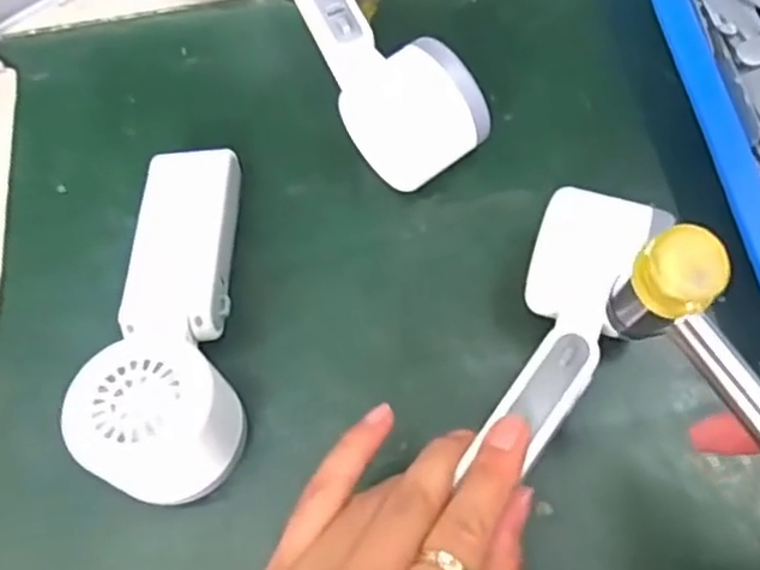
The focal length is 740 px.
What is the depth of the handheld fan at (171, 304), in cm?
33.0
